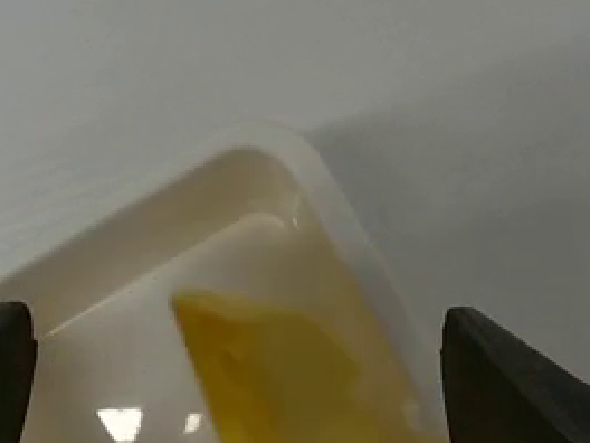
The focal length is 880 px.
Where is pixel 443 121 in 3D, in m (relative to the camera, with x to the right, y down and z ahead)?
(0.039, -0.026, 0.233)

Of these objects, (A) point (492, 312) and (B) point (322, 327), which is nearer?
(B) point (322, 327)

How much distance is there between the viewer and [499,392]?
0.374 ft

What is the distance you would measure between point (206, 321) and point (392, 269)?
0.211 ft

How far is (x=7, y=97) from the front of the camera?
23.3 cm

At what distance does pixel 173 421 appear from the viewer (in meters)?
0.224

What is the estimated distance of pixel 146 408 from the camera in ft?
0.736

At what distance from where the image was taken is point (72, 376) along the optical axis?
0.224 meters

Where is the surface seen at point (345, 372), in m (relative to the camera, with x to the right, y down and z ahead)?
(0.011, 0.033, 0.192)

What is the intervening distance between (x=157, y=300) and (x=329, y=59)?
0.078 metres

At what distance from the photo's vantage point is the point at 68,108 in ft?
0.765

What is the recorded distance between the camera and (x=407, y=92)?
234 mm

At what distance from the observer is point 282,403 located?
0.187 m

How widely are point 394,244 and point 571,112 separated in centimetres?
5.9

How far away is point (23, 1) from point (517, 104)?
0.136 m

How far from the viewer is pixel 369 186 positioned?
23.1 cm

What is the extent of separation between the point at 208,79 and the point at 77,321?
72mm

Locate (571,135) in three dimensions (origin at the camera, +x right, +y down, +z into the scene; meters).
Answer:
(0.073, -0.023, 0.233)

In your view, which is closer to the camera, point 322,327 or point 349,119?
point 322,327

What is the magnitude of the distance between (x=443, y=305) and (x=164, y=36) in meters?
0.103

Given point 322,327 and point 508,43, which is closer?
point 322,327
